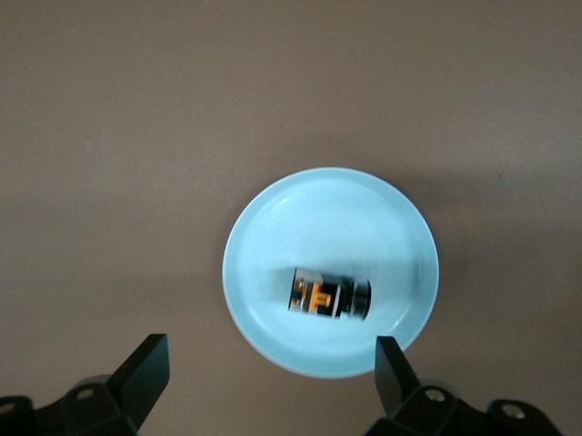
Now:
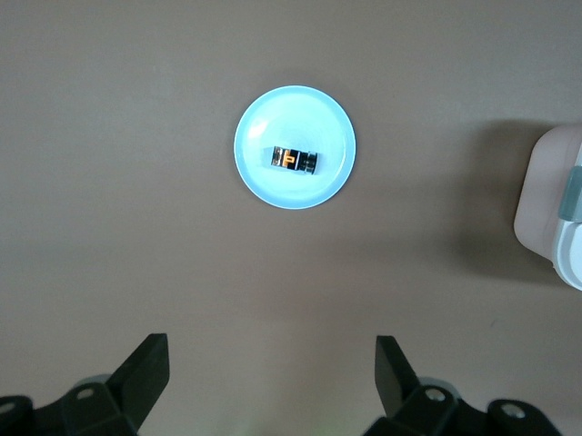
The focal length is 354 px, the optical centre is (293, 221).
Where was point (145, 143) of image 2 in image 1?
[75, 261]
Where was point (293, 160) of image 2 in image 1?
[328, 301]
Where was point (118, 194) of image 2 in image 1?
[34, 344]
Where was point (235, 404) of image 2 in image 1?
out of view
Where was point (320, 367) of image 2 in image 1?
out of view
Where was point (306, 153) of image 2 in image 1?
[350, 284]
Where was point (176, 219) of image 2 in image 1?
hidden
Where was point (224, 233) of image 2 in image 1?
[209, 407]
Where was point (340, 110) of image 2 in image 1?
[410, 206]
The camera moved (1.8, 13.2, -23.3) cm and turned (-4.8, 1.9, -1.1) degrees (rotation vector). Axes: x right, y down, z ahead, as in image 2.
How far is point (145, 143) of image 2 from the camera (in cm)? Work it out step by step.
In image 1: (75, 261)
Lens distortion: small
Corrected for the turn = (75, 261) rotated by (4.8, -1.9, 1.1) degrees = (59, 227)
Disparity in x = 59 − 145 = -86 px
Pixels from centre = 59 − 293 = -234 px
Depth = (focal length × move right − pixels from centre × move ahead) ÷ disparity = (354 × 1.8 − (-234) × (-23.3)) ÷ (-86) = (637.2 − 5452.2) ÷ (-86) = -4815 ÷ (-86) = 56.0 cm
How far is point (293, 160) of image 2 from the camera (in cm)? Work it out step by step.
In image 1: (328, 301)
Lens distortion: small
Corrected for the turn = (328, 301) rotated by (4.8, -1.9, 1.1) degrees = (315, 271)
Disparity in y = 271 − 160 = 111 px
Pixels from centre = 271 − 221 = 50 px
Depth = (focal length × move down − pixels from centre × move ahead) ÷ disparity = (354 × 13.2 − 50 × (-23.3)) ÷ 111 = (4672.8 − (-1165)) ÷ 111 = 5837.8 ÷ 111 = 52.6 cm
